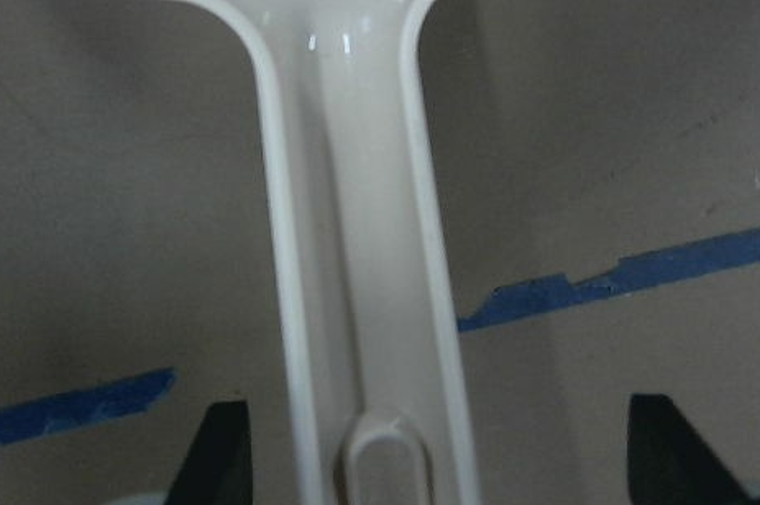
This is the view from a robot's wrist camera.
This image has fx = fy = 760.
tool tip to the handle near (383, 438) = 3.1 centimetres.
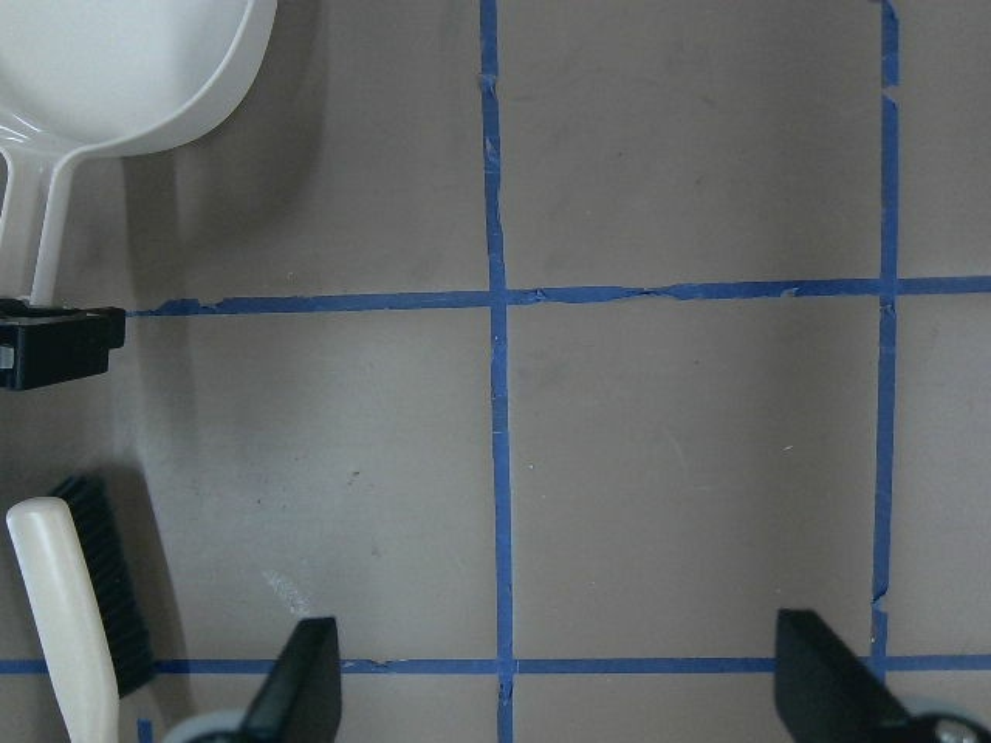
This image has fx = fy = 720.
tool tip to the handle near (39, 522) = 38.0 centimetres.
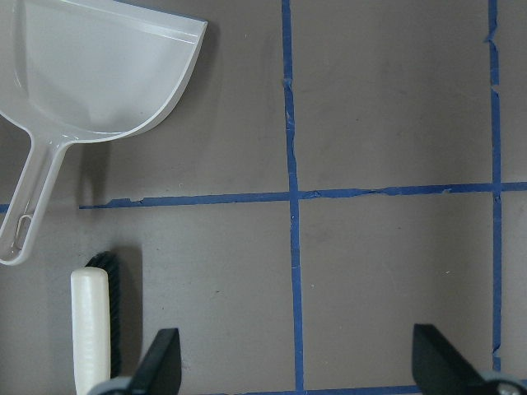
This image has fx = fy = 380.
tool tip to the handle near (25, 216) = 32.1 centimetres.
